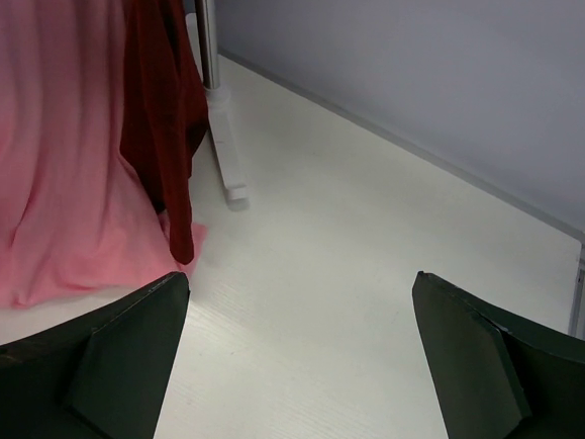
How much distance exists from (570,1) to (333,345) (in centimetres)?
46.7

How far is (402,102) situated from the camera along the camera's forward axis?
62.8cm

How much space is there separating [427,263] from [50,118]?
0.497m

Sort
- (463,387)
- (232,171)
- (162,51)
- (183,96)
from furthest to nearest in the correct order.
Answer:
1. (232,171)
2. (183,96)
3. (162,51)
4. (463,387)

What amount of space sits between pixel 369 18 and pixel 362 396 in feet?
1.623

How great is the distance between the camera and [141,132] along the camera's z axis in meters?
0.372

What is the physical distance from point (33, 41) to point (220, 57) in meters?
0.351

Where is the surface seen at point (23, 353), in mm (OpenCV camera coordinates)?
(-50, 25, 73)

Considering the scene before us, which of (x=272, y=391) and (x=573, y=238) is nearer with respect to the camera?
(x=272, y=391)

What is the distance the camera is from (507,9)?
0.459 m

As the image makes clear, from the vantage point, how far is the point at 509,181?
63.7 cm

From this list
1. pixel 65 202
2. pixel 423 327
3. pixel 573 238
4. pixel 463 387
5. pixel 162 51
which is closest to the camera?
pixel 463 387

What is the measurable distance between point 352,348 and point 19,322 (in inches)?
15.19

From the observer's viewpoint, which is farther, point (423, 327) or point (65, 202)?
point (65, 202)

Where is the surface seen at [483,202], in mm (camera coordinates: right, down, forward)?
(303, -26, 624)

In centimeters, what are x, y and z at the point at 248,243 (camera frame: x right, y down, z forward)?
(-5.9, 3.2, 53.3)

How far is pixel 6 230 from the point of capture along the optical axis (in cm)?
45.2

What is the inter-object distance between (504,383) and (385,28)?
22.16 inches

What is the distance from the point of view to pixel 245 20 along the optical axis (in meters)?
0.654

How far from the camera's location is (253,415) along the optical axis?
17.21 inches

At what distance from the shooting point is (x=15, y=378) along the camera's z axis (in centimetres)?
6.2

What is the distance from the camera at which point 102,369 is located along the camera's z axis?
0.088 meters

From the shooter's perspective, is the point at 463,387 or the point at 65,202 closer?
the point at 463,387
